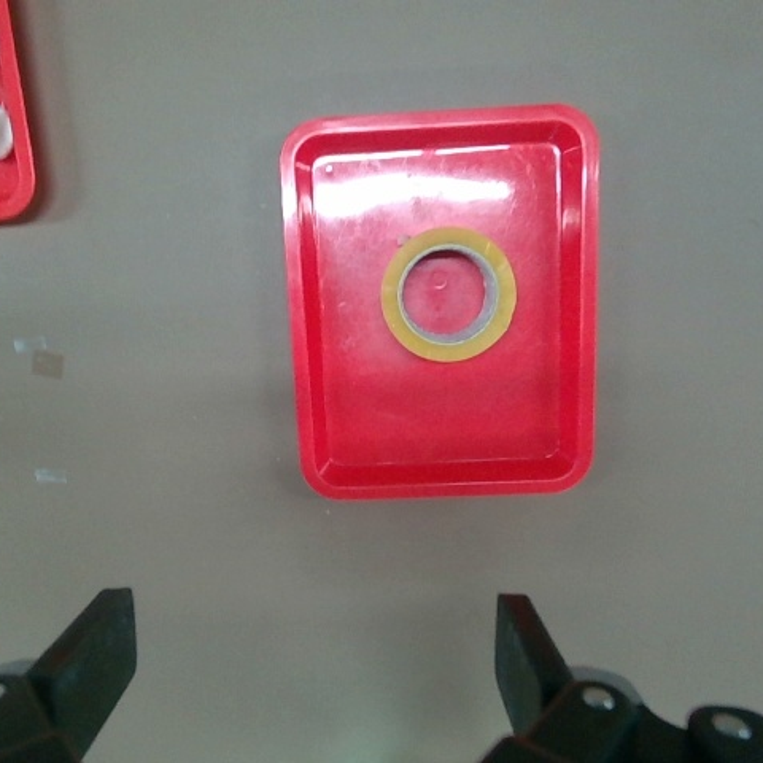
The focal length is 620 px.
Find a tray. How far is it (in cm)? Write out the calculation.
Pixel: (439, 431)
Opposite edges: (436, 112), (457, 494)
Span in pixels = √((457 - 436)² + (494 - 112)²) = 383 px
Real span ≈ 33.0 cm
Depth = focal length · real span / span in pixels = 620 · 33.0 / 383 = 53.4 cm
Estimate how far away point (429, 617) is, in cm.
61.7
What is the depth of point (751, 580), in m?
0.596
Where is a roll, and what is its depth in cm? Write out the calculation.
Pixel: (391, 298)
Opposite edges: (382, 294), (515, 294)
Span in pixels = 515 - 382 = 133 px
Real span ≈ 11.4 cm
Depth = focal length · real span / span in pixels = 620 · 11.4 / 133 = 53.1 cm
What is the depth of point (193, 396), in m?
0.585
